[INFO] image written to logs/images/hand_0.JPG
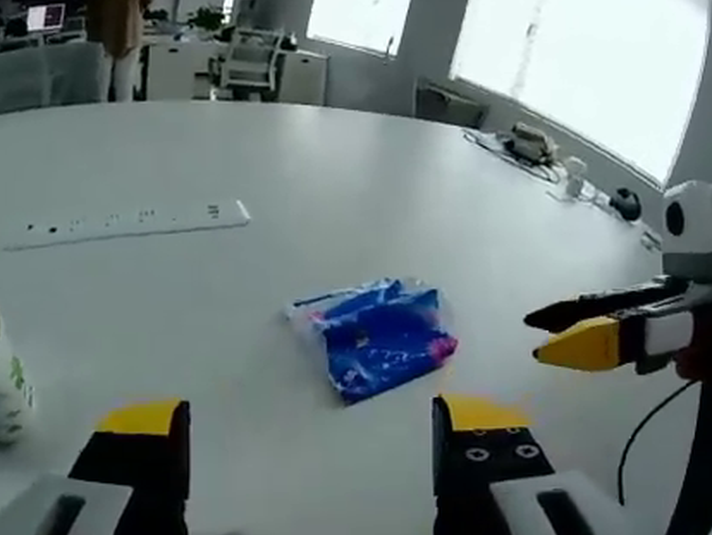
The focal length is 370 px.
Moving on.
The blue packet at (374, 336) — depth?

30.3 centimeters or so.

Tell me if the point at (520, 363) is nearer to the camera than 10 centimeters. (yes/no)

No.

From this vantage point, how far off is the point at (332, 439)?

Somewhere near 22.8 centimeters.

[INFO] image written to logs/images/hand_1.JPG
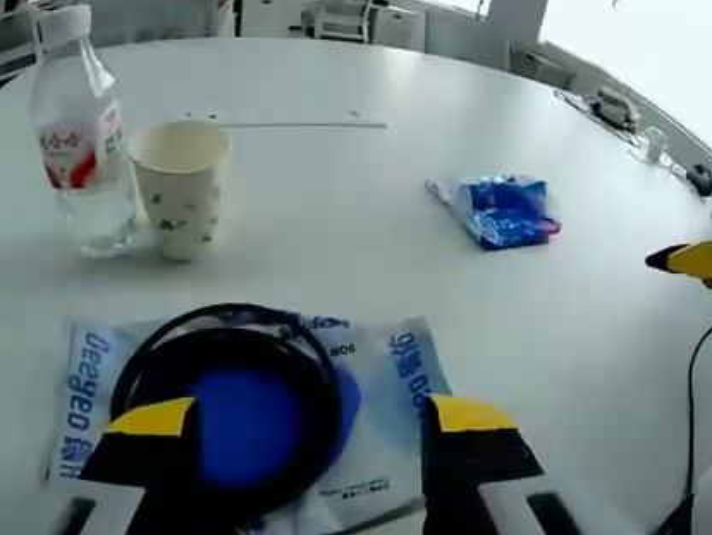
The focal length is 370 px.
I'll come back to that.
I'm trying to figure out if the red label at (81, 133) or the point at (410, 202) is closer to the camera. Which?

The red label at (81, 133) is nearer the lens.

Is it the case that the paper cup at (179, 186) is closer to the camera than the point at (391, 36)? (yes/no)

Yes.

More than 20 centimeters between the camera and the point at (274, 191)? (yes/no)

Yes.

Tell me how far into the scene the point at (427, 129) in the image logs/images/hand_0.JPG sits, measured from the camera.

112.4 centimeters, roughly.

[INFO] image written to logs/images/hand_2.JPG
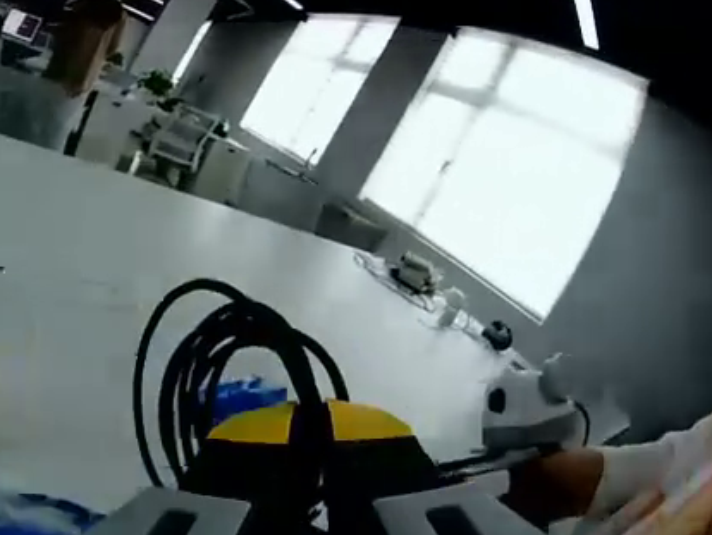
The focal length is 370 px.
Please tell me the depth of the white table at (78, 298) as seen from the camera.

It's roughly 36.2 centimeters from the lens.

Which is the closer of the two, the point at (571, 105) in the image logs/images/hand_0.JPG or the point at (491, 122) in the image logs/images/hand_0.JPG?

The point at (571, 105) in the image logs/images/hand_0.JPG is the nearer one.

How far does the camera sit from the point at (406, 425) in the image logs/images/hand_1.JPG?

I'd say 17.6 centimeters.

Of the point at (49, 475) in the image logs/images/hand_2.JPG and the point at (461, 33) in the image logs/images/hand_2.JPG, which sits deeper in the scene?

It's the point at (461, 33) in the image logs/images/hand_2.JPG.

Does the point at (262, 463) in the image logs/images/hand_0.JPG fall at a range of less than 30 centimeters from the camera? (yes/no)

Yes.

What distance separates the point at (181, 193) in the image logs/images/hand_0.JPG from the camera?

It's about 41.9 centimeters away.

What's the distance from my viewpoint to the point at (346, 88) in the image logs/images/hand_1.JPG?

56.2 centimeters or so.

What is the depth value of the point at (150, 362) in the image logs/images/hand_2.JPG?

Close to 36.6 centimeters.

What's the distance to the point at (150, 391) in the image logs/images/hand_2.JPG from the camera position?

Around 32.9 centimeters.

